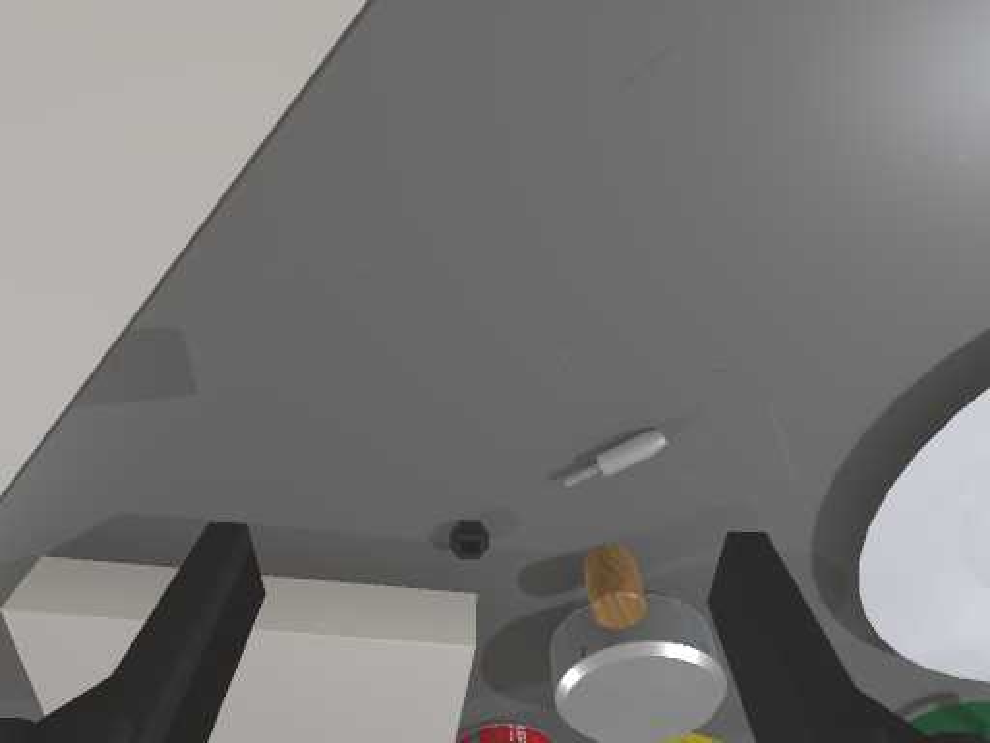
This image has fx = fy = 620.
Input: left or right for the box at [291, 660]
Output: left
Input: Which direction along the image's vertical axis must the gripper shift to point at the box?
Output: down
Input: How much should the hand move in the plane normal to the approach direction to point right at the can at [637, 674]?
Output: 3 inches right / 7 inches down
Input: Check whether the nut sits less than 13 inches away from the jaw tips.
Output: yes
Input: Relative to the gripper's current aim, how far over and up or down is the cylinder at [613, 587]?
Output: 2 inches right / 5 inches down
